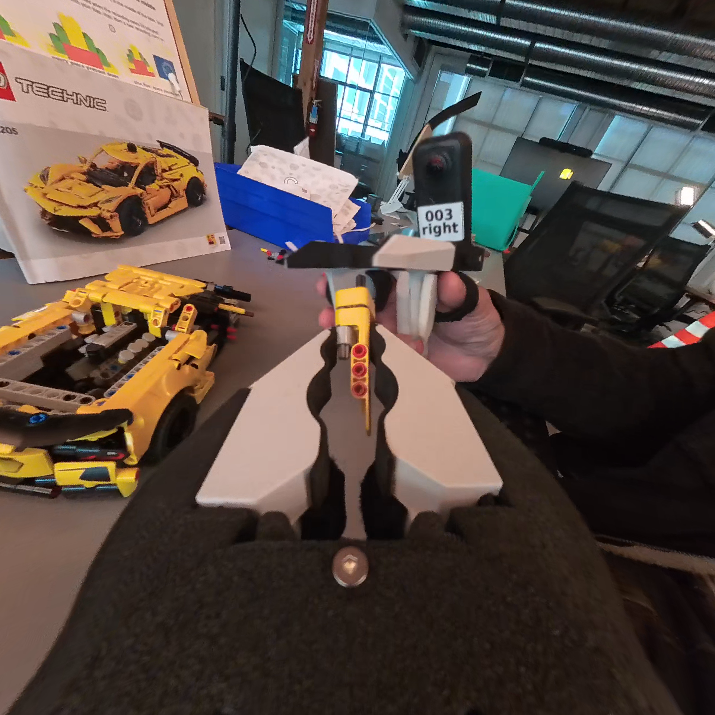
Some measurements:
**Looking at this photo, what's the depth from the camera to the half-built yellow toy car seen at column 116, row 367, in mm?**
Approx. 198 millimeters.

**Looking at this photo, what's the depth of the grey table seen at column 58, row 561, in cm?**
Approx. 14.3 centimeters.

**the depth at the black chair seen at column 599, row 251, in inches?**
Approx. 42.2 inches.

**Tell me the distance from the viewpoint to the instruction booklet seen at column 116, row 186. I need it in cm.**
Approx. 34.3 centimeters.

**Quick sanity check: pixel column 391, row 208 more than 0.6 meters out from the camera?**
Yes.

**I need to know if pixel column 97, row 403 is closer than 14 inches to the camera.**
Yes.

